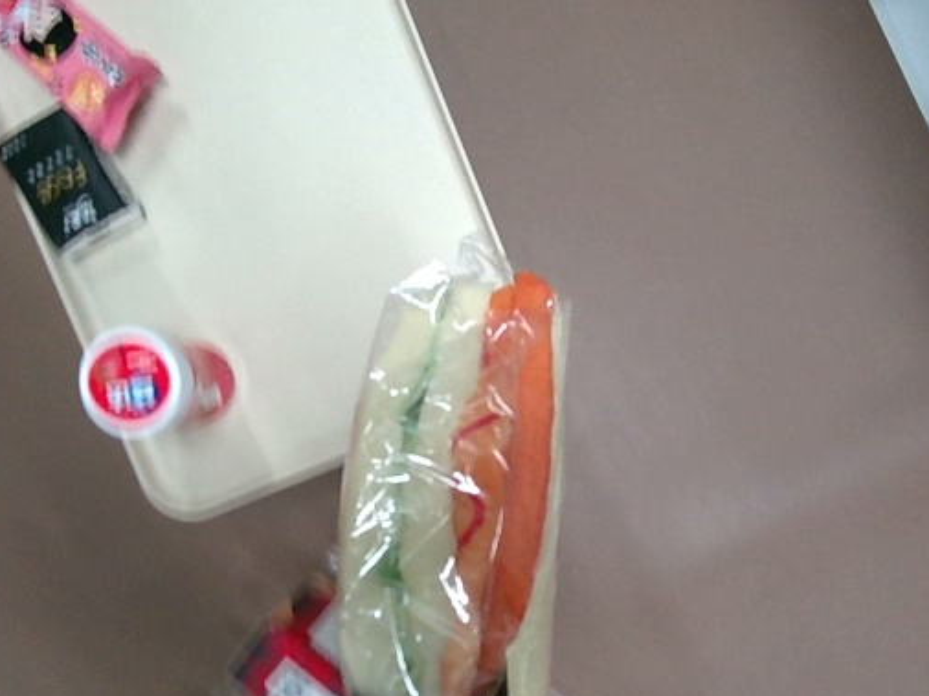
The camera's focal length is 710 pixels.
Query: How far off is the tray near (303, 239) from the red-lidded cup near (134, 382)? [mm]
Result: 138 mm
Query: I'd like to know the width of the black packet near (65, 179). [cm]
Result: 5.1 cm
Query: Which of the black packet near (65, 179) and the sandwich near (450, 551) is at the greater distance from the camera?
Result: the black packet
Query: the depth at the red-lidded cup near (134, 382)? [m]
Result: 0.367 m
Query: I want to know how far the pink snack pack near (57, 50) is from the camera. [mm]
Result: 397 mm
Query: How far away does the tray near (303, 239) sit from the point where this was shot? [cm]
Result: 43.9 cm
